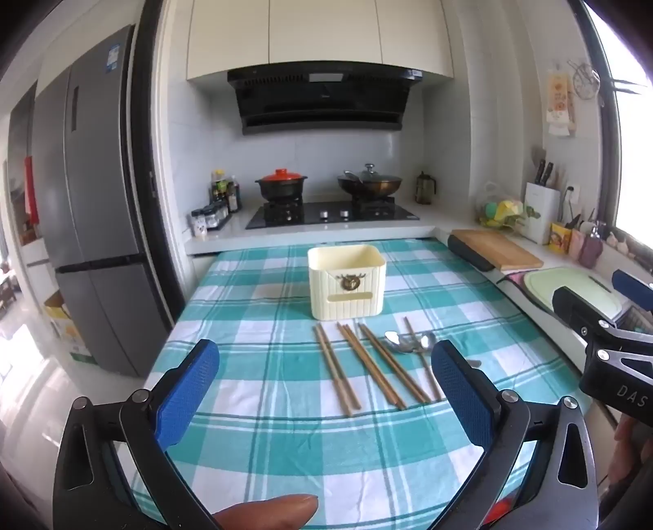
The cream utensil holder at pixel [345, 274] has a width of 158 millimeters.
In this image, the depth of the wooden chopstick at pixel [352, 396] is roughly 365 millimeters.
